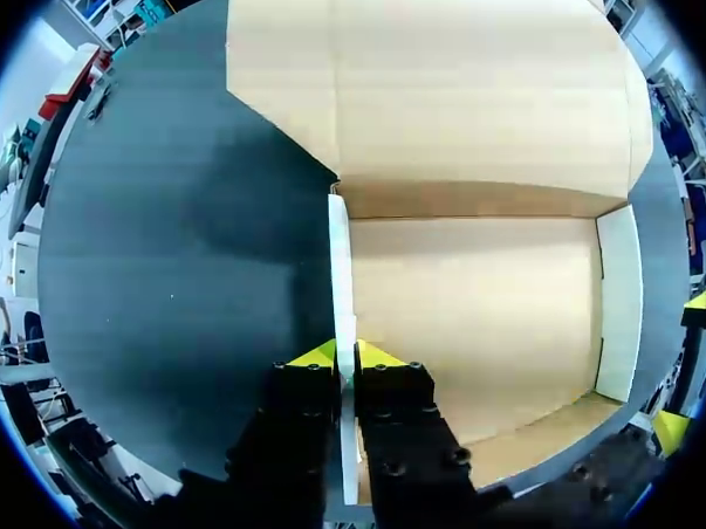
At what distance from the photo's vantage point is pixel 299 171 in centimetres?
12.8

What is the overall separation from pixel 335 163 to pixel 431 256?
0.065 meters

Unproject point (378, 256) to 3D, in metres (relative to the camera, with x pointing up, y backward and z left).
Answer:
(0.004, -0.120, -0.013)

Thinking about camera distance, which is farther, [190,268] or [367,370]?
[190,268]

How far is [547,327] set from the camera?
11.1 cm

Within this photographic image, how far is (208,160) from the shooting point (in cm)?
13.3

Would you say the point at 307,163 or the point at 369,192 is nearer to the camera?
the point at 369,192

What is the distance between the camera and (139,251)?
0.428 feet

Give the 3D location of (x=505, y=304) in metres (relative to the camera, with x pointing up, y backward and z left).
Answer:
(-0.023, -0.114, -0.082)

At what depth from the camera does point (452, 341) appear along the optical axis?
115 mm

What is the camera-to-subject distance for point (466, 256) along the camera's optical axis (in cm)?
11.7

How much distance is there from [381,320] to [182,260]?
0.123 meters

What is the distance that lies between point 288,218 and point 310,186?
2.1cm

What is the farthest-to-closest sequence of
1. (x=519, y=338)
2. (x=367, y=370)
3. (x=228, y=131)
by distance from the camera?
(x=228, y=131) > (x=519, y=338) > (x=367, y=370)

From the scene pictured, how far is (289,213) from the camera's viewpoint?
12.6 cm

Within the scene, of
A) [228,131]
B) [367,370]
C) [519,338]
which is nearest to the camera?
[367,370]

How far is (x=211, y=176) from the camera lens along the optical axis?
0.431ft

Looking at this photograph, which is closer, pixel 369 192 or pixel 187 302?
pixel 369 192

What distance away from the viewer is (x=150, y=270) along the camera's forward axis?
129mm

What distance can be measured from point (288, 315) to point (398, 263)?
2.40 inches

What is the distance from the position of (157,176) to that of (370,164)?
16.6 centimetres

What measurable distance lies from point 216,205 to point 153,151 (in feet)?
0.328

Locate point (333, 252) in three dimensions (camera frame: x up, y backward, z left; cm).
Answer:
(0.5, -9.8, 0.8)
